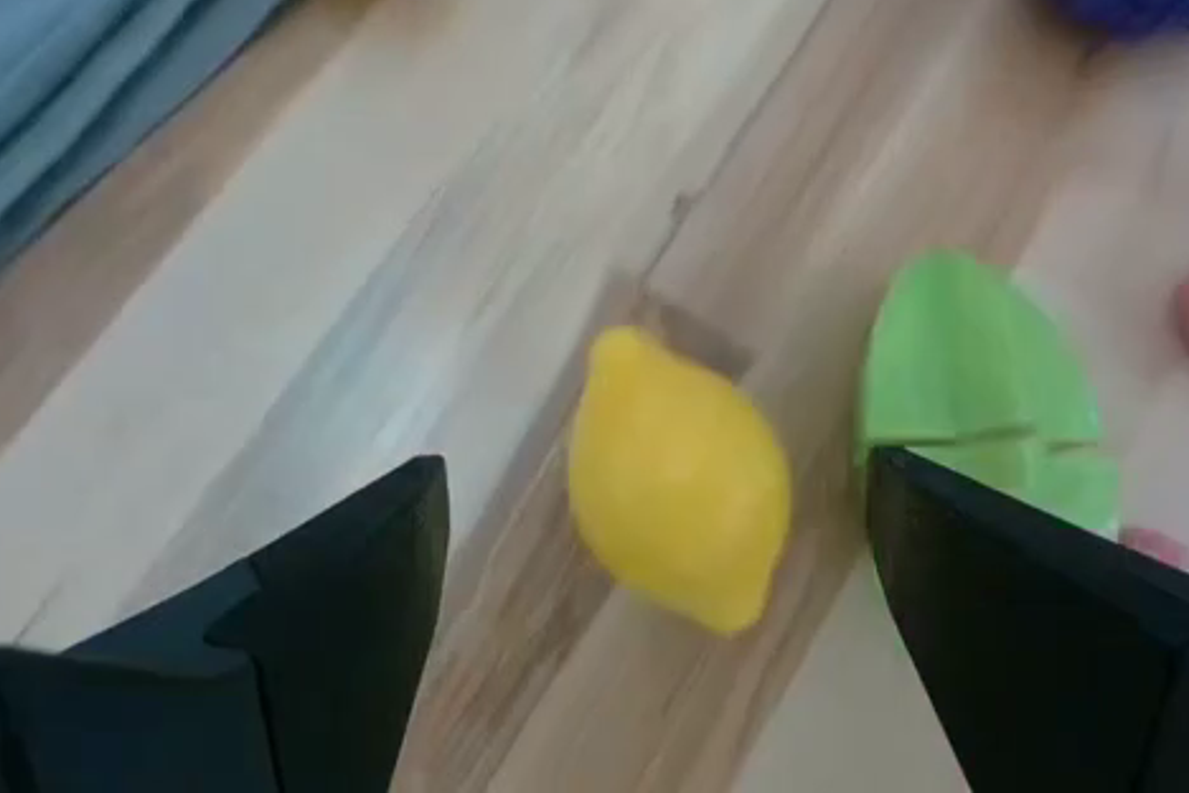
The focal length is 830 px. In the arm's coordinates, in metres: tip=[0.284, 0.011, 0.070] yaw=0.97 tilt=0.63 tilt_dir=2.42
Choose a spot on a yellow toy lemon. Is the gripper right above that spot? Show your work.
Yellow toy lemon: pixel (679, 466)
Where the gripper would land: (610, 515)
Gap right in the picture ≈ 0.012 m
Gap up in the picture ≈ 0.008 m
Picture right, in the arm's axes = (cos(yaw), sin(yaw)) = (cos(0.97), sin(0.97)) = (0.565, 0.825)
Picture up, in the arm's axes = (-sin(yaw), cos(yaw)) = (-0.825, 0.565)
Move = gap right * picture right + gap up * picture up = 0.012 * (0.565, 0.825) + 0.008 * (-0.825, 0.565) = (0.000, 0.014) m
Target = tip + move = (0.284, 0.011) + (0.000, 0.014) = (0.284, 0.025) m
Length of the move = sqrt(0.000^2 + 0.014^2) = 0.014 m
Lined up (within 0.02 m)? 0.014 < 0.02, so yes
